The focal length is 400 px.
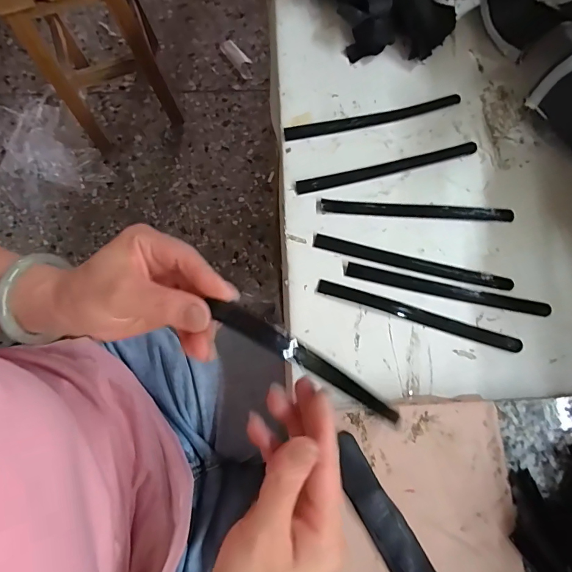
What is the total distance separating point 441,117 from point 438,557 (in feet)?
1.251

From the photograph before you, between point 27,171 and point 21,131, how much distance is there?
0.130 m

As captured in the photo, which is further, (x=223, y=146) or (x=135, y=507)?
(x=223, y=146)

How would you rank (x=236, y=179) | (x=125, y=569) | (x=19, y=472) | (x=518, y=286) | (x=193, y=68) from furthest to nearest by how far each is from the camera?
(x=193, y=68) > (x=236, y=179) > (x=518, y=286) > (x=125, y=569) > (x=19, y=472)

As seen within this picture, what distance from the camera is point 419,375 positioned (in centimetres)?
34.2

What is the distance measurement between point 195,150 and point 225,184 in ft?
0.504

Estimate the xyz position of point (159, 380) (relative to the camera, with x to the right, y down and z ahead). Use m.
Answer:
(-0.131, 0.098, 0.416)

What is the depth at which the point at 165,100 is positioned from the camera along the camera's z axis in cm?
113.8

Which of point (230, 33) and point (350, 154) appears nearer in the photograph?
point (350, 154)

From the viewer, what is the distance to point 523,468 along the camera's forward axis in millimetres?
299

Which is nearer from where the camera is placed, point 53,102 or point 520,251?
point 520,251

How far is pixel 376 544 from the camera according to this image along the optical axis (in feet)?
0.922

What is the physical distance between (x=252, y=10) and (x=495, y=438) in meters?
1.449

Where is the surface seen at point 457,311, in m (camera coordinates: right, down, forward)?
(0.151, 0.022, 0.354)

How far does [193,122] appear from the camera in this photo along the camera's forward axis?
120.8cm

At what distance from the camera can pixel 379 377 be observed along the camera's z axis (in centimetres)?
34.1

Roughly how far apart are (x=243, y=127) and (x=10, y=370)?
1.103 m

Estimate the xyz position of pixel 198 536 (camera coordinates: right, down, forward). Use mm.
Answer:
(-84, 242, 387)

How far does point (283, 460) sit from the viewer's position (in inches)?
8.91

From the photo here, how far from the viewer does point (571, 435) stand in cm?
30.4

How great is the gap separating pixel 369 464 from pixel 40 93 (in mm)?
1411

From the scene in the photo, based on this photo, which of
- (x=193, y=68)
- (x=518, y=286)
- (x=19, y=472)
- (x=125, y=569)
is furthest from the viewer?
(x=193, y=68)

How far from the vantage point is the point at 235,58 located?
4.215 feet
